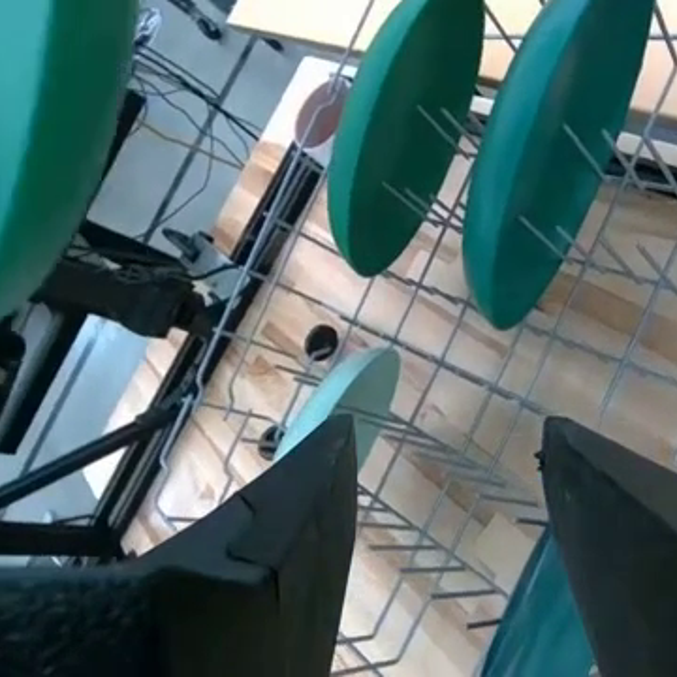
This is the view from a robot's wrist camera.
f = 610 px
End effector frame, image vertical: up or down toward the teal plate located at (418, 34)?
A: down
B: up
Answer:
B: up
